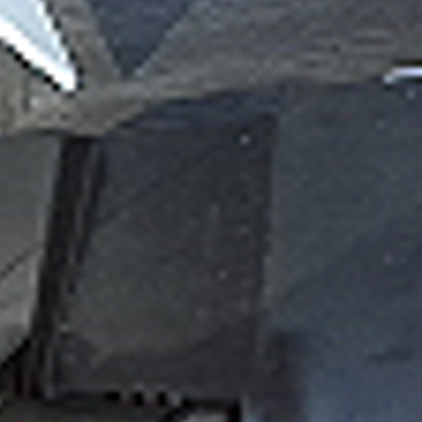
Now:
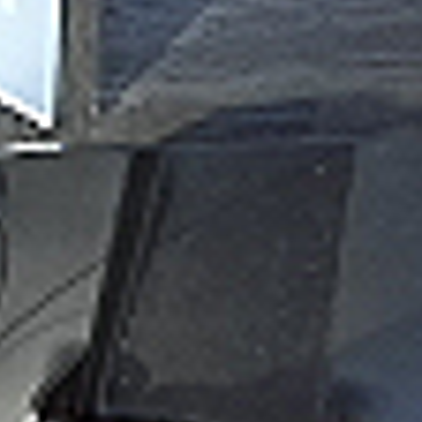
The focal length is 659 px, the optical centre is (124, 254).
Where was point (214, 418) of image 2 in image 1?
[160, 381]
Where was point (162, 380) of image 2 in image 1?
[106, 353]
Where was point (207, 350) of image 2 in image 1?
[149, 319]
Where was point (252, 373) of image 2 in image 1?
[194, 335]
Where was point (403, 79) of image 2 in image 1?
[321, 63]
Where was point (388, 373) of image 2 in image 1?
[320, 316]
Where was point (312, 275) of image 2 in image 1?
[245, 237]
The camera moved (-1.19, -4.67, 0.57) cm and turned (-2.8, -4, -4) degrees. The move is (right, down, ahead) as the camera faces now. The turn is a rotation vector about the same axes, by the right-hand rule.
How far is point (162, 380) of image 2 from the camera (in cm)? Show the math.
Same point in image 1: (106, 353)
Lens distortion: small
With the camera's turn undone = (106, 353) rotated by (2.8, 4, 4) degrees = (146, 320)
Parallax in y = 320 - 380 = -60 px
Pixels from centre = 320 - 254 = 66 px
Depth = (focal length × move down - pixels from centre × move ahead) / parallax = (659 × (-4.67) - 66 × 0.57) / (-60) = (-3077.53 - 37.62) / (-60) = -3115.15 / (-60) = 51.9 cm
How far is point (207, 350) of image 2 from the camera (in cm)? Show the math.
Same point in image 1: (149, 319)
Lens distortion: small
With the camera's turn undone = (149, 319) rotated by (2.8, 4, 4) degrees = (192, 290)
Parallax in y = 290 - 350 = -60 px
Pixels from centre = 290 - 254 = 36 px
Depth = (focal length × move down - pixels from centre × move ahead) / parallax = (659 × (-4.67) - 36 × 0.57) / (-60) = (-3077.53 - 20.52) / (-60) = -3098.05 / (-60) = 51.6 cm
